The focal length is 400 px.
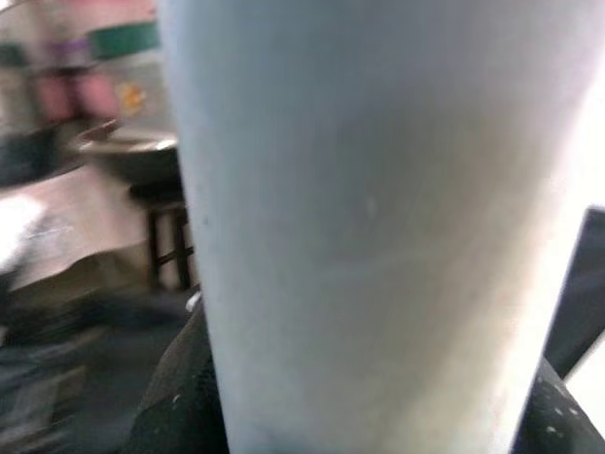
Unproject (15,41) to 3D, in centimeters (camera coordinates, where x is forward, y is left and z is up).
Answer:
(80.4, 59.0, 38.1)

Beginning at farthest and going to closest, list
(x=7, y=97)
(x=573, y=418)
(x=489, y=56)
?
(x=7, y=97), (x=573, y=418), (x=489, y=56)

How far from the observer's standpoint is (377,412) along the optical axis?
63 mm

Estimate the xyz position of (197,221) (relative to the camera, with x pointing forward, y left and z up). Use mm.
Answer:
(62, 16, 1)

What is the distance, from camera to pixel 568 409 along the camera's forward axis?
0.068 meters

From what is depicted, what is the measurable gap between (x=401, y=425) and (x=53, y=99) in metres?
1.044

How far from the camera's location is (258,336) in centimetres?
6.1

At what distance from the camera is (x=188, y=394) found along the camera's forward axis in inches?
2.60

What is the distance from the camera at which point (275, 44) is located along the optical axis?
0.148 feet

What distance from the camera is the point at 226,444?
6.9 centimetres

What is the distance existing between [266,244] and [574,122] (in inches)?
1.64

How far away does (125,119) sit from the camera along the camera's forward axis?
0.775 m

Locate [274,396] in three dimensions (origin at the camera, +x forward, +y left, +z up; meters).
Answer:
(0.064, 0.004, -0.027)

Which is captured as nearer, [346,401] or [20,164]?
[346,401]

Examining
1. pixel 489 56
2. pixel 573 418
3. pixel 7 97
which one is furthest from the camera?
pixel 7 97

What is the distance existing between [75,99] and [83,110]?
2.9 cm

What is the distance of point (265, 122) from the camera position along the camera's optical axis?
0.048 m

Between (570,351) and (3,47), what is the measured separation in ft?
3.426

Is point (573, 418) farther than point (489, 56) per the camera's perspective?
Yes

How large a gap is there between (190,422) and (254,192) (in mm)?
39

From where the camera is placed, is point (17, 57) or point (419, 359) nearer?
point (419, 359)

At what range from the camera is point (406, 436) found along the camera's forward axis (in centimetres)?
6.5

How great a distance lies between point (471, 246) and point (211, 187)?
36 mm
